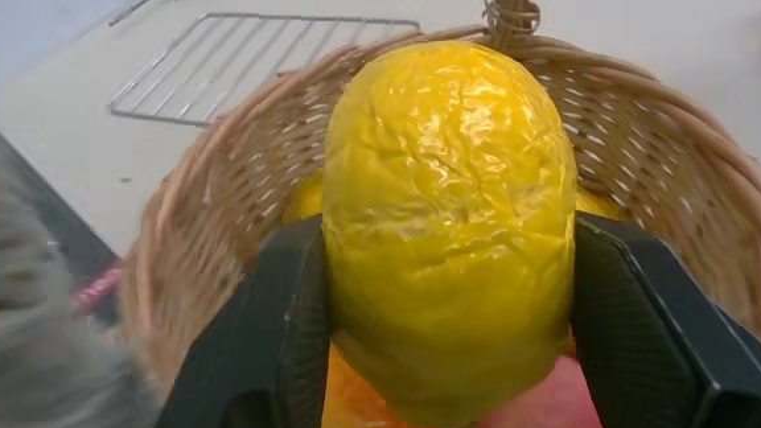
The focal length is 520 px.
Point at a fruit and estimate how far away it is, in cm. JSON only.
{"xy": [452, 172], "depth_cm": 8.1}
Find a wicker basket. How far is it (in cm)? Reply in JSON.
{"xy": [654, 152], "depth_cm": 22.1}
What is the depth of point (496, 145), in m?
0.083
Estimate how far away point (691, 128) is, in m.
0.198
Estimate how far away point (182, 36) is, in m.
0.525
